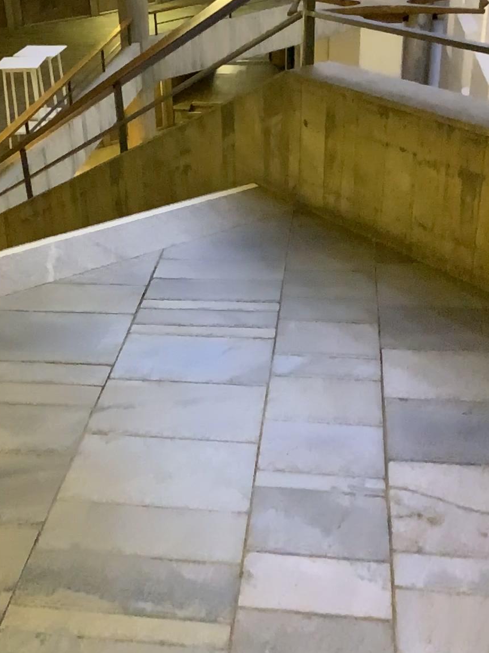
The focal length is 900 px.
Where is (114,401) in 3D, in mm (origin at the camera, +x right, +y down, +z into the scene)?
(-351, 204, 2433)

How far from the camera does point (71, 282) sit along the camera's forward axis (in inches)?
121

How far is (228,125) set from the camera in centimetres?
395

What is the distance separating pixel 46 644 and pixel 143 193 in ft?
10.6

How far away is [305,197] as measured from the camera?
11.7 ft

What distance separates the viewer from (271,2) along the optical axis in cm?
367

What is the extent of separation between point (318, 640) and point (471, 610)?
0.30 metres

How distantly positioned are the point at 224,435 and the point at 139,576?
19.8 inches

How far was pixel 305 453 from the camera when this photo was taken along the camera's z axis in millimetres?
2230

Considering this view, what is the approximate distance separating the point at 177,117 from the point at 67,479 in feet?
8.38

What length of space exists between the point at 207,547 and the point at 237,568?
9cm

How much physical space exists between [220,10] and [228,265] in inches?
57.7

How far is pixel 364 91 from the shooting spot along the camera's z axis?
3.18 m

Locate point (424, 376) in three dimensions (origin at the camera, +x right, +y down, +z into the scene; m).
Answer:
(0.49, 0.13, 2.51)

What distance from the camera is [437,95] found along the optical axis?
9.77 ft

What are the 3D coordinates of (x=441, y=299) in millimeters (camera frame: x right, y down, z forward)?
(614, -84, 2881)

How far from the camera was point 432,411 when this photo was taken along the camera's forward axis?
2367 millimetres

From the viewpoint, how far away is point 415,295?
2908 mm
